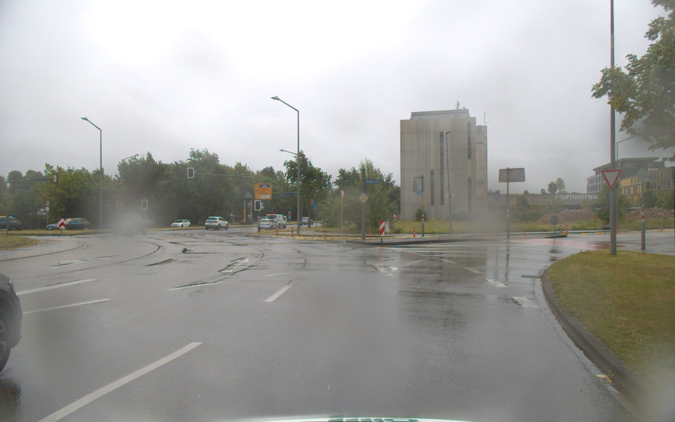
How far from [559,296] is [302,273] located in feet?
19.3

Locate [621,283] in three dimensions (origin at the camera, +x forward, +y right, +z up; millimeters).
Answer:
(11808, 5794, -1507)

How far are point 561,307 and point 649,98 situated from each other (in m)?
8.93

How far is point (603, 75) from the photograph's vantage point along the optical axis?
15653 mm

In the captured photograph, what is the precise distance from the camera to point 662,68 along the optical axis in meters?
14.0

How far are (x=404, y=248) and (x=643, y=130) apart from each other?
432 inches

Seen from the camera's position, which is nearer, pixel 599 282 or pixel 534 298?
pixel 534 298

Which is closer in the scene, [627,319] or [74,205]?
[627,319]

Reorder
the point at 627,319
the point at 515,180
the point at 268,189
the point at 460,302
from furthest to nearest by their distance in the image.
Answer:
1. the point at 268,189
2. the point at 515,180
3. the point at 460,302
4. the point at 627,319

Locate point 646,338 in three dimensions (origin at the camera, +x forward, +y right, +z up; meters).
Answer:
(6.36, 3.40, -1.40)

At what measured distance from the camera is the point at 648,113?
675 inches

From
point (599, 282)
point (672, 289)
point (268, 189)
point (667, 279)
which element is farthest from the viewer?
point (268, 189)

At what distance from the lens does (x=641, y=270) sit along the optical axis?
14727mm

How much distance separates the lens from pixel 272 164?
182ft

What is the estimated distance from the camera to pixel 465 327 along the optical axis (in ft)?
24.1

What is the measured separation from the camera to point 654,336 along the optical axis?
6.42 metres

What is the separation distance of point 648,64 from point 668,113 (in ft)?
4.60

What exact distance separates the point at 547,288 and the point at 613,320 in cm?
351

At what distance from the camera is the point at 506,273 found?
3565cm

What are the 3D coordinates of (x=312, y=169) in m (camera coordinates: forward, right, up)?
(79.56, -4.29, 5.05)

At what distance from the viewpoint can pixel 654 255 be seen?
818 inches

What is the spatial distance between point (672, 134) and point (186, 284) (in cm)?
1296

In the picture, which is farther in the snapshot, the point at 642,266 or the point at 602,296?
the point at 642,266
